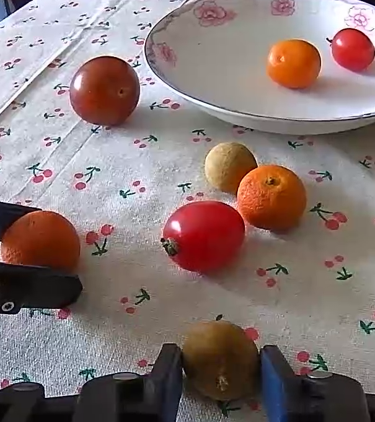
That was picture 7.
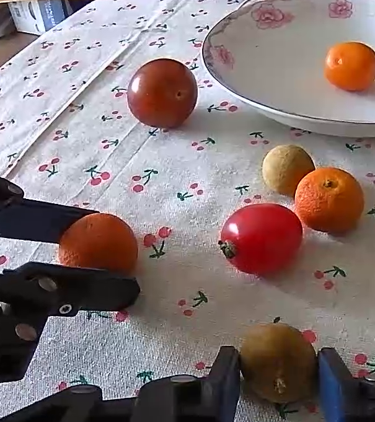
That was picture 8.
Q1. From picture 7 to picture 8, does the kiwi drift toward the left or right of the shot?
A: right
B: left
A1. A

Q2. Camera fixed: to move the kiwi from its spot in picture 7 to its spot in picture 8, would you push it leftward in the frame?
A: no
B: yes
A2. A

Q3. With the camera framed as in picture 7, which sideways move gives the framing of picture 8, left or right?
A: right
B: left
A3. B

